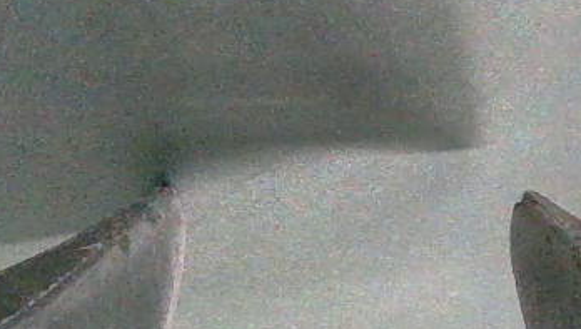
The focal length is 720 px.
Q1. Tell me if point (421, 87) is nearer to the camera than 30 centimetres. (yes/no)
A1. yes

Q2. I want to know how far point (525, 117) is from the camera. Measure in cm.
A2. 15.9 centimetres

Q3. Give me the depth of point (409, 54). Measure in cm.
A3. 14.1 centimetres

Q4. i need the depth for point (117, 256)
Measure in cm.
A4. 11.7 centimetres

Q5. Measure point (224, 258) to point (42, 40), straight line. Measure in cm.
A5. 6.7 centimetres

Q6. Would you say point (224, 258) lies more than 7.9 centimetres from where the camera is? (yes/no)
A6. yes

